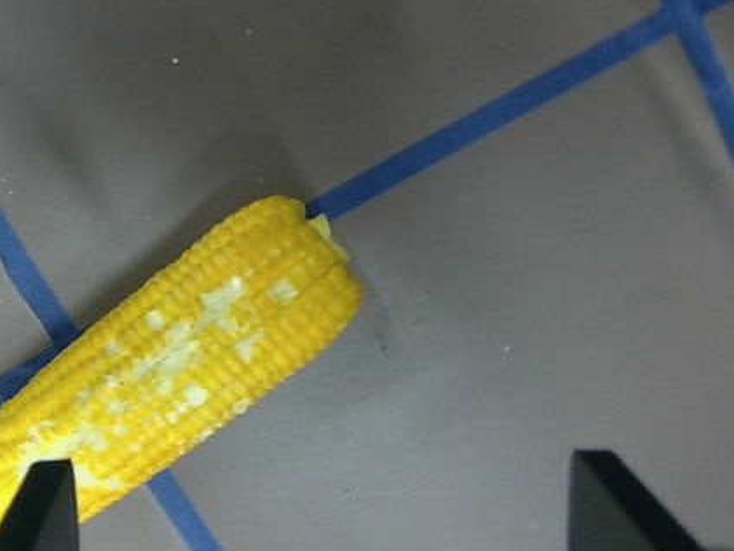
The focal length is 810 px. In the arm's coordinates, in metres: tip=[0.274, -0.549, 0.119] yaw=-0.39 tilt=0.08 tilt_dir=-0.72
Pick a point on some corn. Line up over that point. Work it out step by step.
Corn: pixel (258, 297)
Where the gripper would land: (278, 340)
Error right in the picture ~ -0.006 m
Error up in the picture ~ 0.014 m
Picture right, in the arm's axes = (cos(yaw), sin(yaw)) = (cos(-0.39), sin(-0.39)) = (0.925, -0.380)
Picture up, in the arm's axes = (-sin(yaw), cos(yaw)) = (0.380, 0.925)
Move = error right * picture right + error up * picture up = -0.006 * (0.925, -0.380) + 0.014 * (0.380, 0.925) = (0.000, 0.015) m
New position = tip + move = (0.274, -0.549) + (0.000, 0.015) = (0.274, -0.534) m
Distance to move = sqrt(0.000**2 + 0.015**2) = 0.015 m
Lined up already (within 0.02 m)? 0.015 < 0.02, so yes
